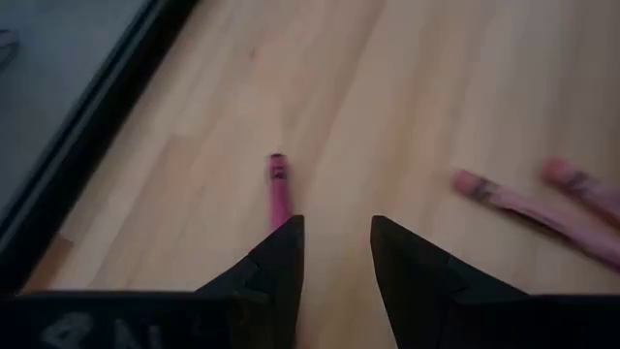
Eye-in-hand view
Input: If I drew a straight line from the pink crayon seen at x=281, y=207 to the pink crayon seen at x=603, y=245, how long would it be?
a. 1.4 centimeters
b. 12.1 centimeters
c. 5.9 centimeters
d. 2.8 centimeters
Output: b. 12.1 centimeters
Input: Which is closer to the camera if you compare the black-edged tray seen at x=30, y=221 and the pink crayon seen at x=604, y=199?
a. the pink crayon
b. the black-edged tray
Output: a. the pink crayon
